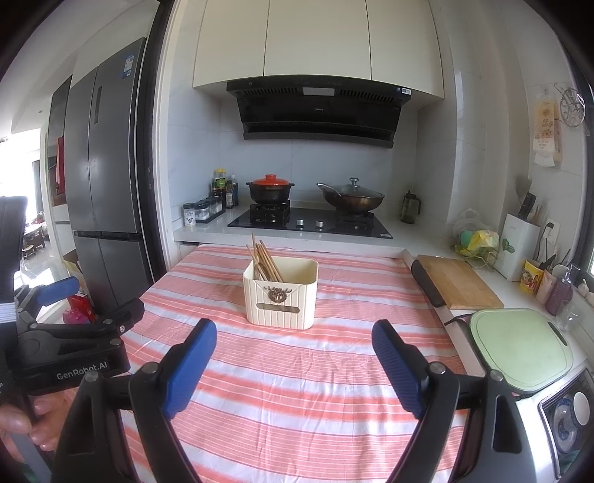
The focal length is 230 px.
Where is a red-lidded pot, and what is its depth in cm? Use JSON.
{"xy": [269, 190], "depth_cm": 107.2}
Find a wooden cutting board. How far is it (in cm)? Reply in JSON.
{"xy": [463, 291], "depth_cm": 51.4}
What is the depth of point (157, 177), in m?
0.794
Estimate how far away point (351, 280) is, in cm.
72.0
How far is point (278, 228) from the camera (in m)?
1.006
